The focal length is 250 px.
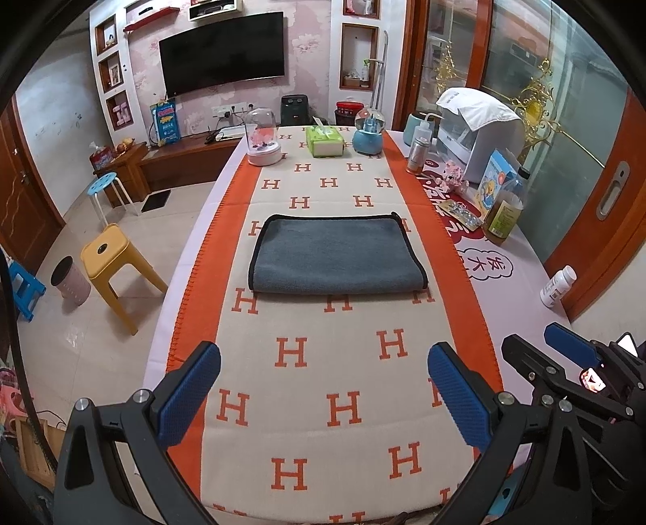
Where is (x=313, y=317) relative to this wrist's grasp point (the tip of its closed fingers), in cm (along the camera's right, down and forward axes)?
(-1.2, 3.2, 25.0)

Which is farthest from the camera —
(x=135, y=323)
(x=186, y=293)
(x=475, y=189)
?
(x=135, y=323)

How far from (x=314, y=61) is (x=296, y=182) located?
5.734 feet

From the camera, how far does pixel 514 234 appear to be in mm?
537

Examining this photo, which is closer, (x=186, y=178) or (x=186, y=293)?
(x=186, y=293)

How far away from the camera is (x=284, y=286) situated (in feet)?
1.271

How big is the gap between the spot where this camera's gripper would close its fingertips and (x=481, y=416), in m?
0.089

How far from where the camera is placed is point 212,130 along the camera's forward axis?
1904 millimetres

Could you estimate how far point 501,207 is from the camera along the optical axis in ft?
1.444

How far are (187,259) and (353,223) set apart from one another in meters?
0.347

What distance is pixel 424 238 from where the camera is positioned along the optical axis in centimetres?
49.9

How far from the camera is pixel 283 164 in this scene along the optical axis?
679 millimetres

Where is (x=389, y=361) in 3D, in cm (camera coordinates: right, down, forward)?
(9.8, 12.8, 33.7)

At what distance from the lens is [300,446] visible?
0.860 feet

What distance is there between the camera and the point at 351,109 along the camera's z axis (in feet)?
5.216

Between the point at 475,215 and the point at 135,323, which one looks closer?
the point at 475,215

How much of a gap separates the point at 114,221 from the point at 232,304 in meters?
2.311

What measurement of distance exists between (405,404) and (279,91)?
90.33 inches

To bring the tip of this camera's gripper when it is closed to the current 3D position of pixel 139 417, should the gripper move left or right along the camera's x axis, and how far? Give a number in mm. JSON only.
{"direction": "left", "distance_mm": 57}

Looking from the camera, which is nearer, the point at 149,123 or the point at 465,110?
the point at 465,110

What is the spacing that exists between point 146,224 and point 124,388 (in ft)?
4.354

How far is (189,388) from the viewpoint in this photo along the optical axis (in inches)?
3.09

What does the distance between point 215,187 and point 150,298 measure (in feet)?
3.409

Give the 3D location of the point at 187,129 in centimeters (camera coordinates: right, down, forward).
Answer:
(-129.3, -139.2, 184.2)

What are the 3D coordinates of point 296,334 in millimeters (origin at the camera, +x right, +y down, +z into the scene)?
(-37, 91, 361)

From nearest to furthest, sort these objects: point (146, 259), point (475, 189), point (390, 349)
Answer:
point (390, 349) < point (475, 189) < point (146, 259)

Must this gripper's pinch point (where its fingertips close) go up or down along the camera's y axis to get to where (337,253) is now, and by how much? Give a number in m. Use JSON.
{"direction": "up", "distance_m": 0.072}
